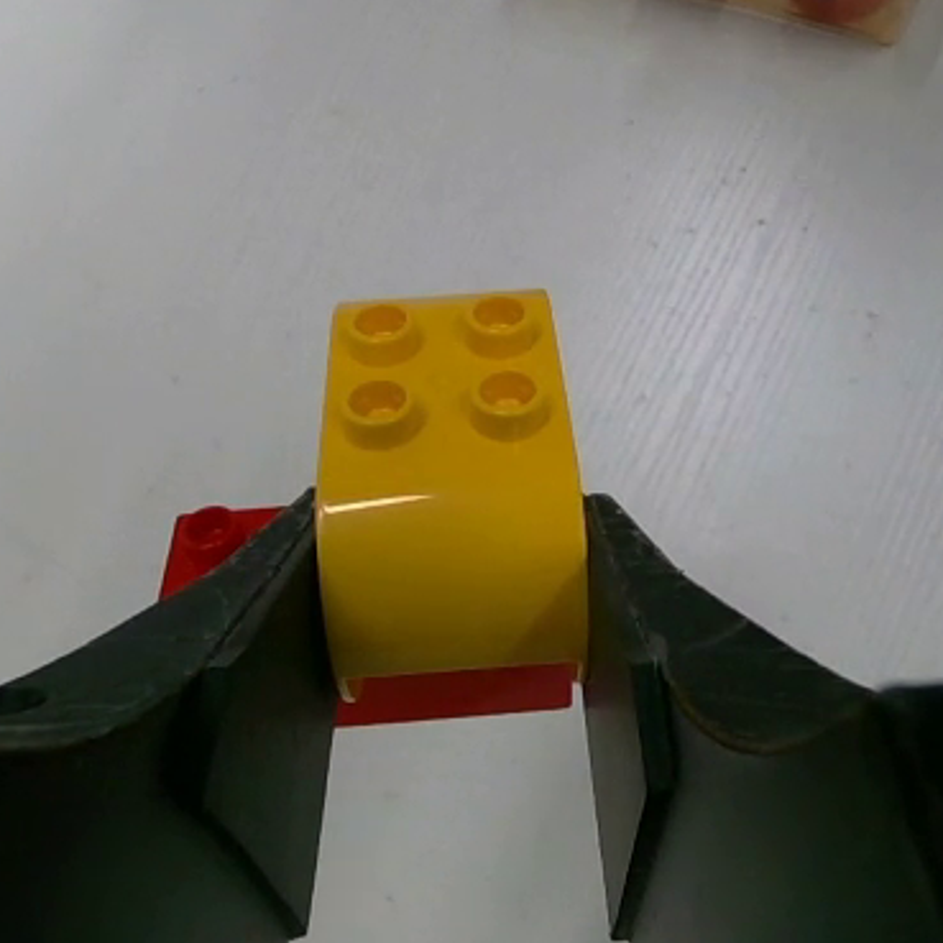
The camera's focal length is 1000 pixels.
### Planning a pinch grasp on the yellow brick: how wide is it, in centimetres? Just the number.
3.1

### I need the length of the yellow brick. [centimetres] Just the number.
5.1

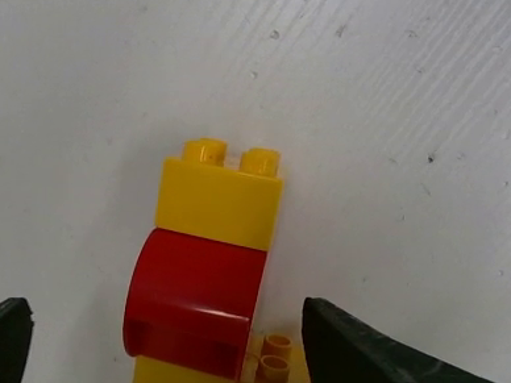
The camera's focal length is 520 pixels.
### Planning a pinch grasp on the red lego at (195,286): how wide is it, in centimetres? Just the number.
3.2

